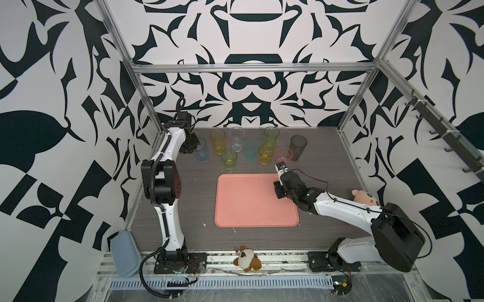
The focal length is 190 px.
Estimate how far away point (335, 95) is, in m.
1.117
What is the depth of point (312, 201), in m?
0.610
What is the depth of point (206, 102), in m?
1.146
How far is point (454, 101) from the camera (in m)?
0.614
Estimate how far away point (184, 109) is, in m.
1.201
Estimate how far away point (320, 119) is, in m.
1.242
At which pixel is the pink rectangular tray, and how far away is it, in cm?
(252, 202), 91.3 cm
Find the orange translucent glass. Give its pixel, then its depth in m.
(218, 135), 1.016 m
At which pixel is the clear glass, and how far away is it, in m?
(236, 133), 1.038 m
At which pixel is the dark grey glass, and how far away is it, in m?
(298, 143), 0.993 m
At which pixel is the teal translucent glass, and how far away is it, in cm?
(250, 145), 104.3 cm
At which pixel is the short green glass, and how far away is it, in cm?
(229, 157), 106.7 cm
